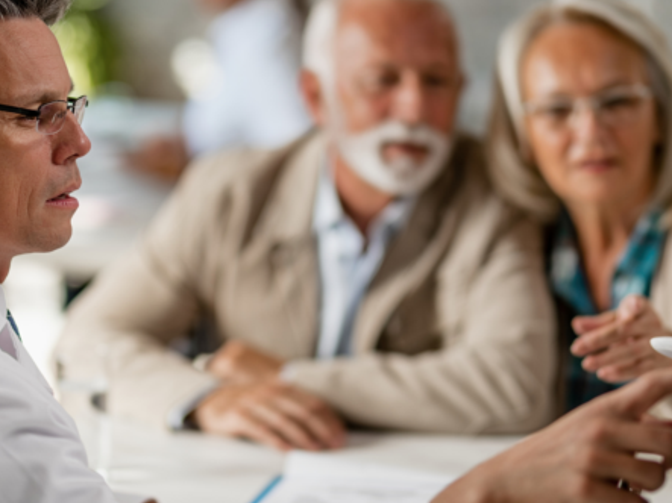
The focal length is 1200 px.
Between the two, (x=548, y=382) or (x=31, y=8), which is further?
(x=548, y=382)

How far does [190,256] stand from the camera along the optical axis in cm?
208

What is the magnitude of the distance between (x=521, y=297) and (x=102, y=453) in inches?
26.8

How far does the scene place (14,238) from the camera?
42.0 inches

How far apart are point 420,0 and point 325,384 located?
0.71m

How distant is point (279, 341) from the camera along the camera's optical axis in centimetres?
206

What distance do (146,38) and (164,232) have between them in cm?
362

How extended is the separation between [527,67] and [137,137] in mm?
2770

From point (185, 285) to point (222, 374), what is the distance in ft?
0.91

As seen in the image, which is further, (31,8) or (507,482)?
(31,8)

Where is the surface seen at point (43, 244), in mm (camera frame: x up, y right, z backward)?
(6, -265, -1080)

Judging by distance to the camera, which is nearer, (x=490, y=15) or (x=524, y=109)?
(x=524, y=109)

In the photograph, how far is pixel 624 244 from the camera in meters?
1.88

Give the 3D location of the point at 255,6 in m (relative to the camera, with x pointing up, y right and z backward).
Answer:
(0.80, -0.26, -3.91)

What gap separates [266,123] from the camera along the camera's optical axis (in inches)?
148

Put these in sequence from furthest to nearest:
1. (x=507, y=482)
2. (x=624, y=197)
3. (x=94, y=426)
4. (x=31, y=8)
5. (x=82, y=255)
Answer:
(x=82, y=255) > (x=624, y=197) > (x=94, y=426) > (x=31, y=8) > (x=507, y=482)

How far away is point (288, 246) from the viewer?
2.06 m

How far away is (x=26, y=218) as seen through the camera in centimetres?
106

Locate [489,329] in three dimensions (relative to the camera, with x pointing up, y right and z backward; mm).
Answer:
(-119, 234, -1848)

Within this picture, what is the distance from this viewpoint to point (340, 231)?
6.78 feet

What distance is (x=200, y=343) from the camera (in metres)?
2.29

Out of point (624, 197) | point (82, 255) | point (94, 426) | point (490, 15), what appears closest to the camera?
point (94, 426)

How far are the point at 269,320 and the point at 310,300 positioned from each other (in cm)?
8
